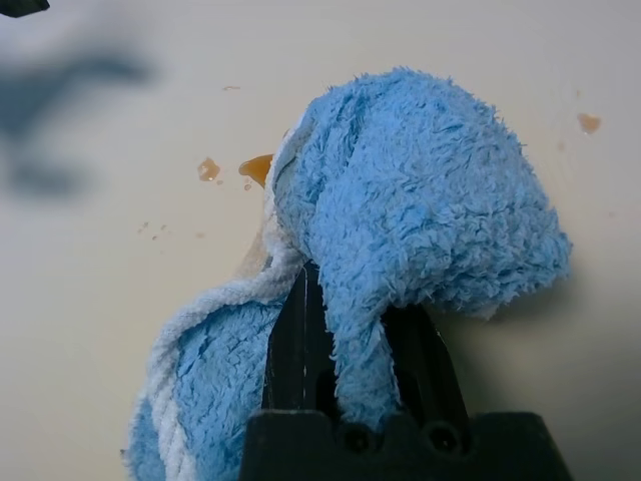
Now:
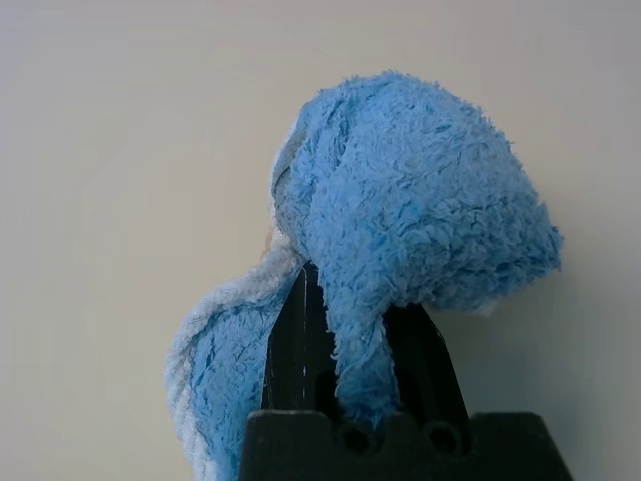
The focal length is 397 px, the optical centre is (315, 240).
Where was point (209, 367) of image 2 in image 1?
moved
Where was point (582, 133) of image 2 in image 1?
out of view
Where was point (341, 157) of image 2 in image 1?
moved
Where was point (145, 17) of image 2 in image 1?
out of view
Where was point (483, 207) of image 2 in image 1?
moved
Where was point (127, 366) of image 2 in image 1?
out of view
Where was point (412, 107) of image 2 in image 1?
moved
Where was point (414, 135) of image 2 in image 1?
moved
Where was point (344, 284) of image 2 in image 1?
moved
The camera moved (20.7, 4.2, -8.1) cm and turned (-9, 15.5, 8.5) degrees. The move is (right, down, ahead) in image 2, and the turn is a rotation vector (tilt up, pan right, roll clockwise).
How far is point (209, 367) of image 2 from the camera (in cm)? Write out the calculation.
Same point in image 1: it moved, so can't triangulate
Depth: about 10.5 cm
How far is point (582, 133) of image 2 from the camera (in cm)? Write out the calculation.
Same point in image 1: out of view, so can't triangulate
Depth: about 15.8 cm
